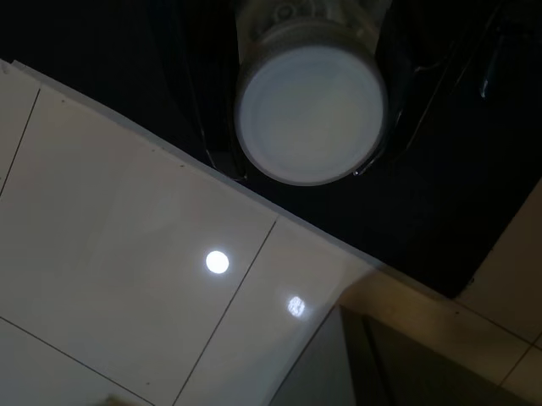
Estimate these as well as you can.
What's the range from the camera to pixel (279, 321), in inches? Roughly 32in.
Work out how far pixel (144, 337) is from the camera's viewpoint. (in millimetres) Roughly 850mm.
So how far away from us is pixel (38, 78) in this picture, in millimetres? Roughly 753mm.
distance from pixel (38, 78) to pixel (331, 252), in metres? Roughly 0.77m.
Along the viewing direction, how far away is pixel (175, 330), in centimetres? Roughly 84cm.
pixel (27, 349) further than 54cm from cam Yep.
